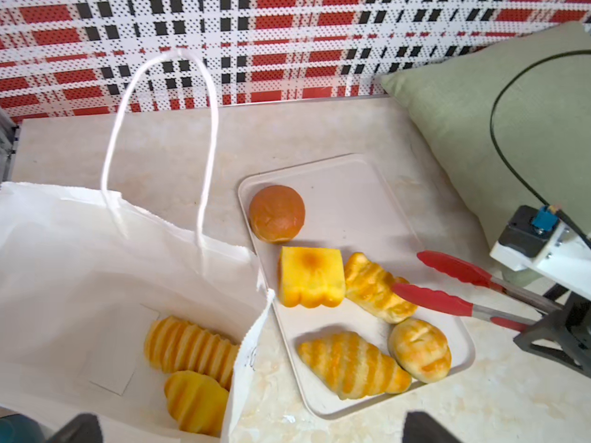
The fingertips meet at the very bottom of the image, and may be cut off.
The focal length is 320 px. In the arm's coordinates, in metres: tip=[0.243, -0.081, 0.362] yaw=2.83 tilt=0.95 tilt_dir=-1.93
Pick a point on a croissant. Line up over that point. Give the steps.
Croissant: at (349, 366)
Spot straight below the gripper: (232, 427)
Gap right in the image ≈ 0.146 m
Gap up in the image ≈ 0.063 m
Image right, in the arm's axes = (cos(yaw), sin(yaw)) = (cos(2.83), sin(2.83)) = (-0.952, 0.307)
Image up, in the arm's axes = (-sin(yaw), cos(yaw)) = (-0.307, -0.952)
Move = gap right * image right + gap up * image up = 0.146 * (-0.952, 0.307) + 0.063 * (-0.307, -0.952) = (-0.158, -0.015) m
New position = tip + move = (0.243, -0.081) + (-0.158, -0.015) = (0.085, -0.096) m
Length of the move = sqrt((-0.158)^2 + (-0.015)^2) = 0.159 m
Already lined up (within 0.02 m)? 0.159 >= 0.02, so no
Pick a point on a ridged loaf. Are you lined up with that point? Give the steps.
Ridged loaf: at (189, 350)
Spot straight below the gripper: (232, 427)
Gap right in the image ≈ -0.058 m
Gap up in the image ≈ 0.082 m
Image right, in the arm's axes = (cos(yaw), sin(yaw)) = (cos(2.83), sin(2.83)) = (-0.952, 0.307)
Image up, in the arm's axes = (-sin(yaw), cos(yaw)) = (-0.307, -0.952)
Move = gap right * image right + gap up * image up = -0.058 * (-0.952, 0.307) + 0.082 * (-0.307, -0.952) = (0.030, -0.096) m
New position = tip + move = (0.243, -0.081) + (0.030, -0.096) = (0.273, -0.177) m
Length of the move = sqrt(0.030^2 + (-0.096)^2) = 0.101 m
Lined up (within 0.02 m)? 0.101 >= 0.02, so no
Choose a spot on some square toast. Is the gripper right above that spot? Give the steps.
Square toast: at (310, 277)
Spot straight below the gripper: (232, 427)
Gap right in the image ≈ 0.105 m
Gap up in the image ≈ 0.176 m
Image right, in the arm's axes = (cos(yaw), sin(yaw)) = (cos(2.83), sin(2.83)) = (-0.952, 0.307)
Image up, in the arm's axes = (-sin(yaw), cos(yaw)) = (-0.307, -0.952)
Move = gap right * image right + gap up * image up = 0.105 * (-0.952, 0.307) + 0.176 * (-0.307, -0.952) = (-0.154, -0.135) m
New position = tip + move = (0.243, -0.081) + (-0.154, -0.135) = (0.089, -0.216) m
Length of the move = sqrt((-0.154)^2 + (-0.135)^2) = 0.205 m
Lined up (within 0.02 m)? 0.205 >= 0.02, so no
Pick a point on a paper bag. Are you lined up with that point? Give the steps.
Paper bag: at (28, 283)
Spot straight below the gripper: (232, 427)
Gap right in the image ≈ -0.191 m
Gap up in the image ≈ 0.110 m
Image right, in the arm's axes = (cos(yaw), sin(yaw)) = (cos(2.83), sin(2.83)) = (-0.952, 0.307)
Image up, in the arm's axes = (-sin(yaw), cos(yaw)) = (-0.307, -0.952)
Move = gap right * image right + gap up * image up = -0.191 * (-0.952, 0.307) + 0.110 * (-0.307, -0.952) = (0.148, -0.163) m
New position = tip + move = (0.243, -0.081) + (0.148, -0.163) = (0.391, -0.244) m
Length of the move = sqrt(0.148^2 + (-0.163)^2) = 0.220 m
Lined up (within 0.02 m)? 0.220 >= 0.02, so no
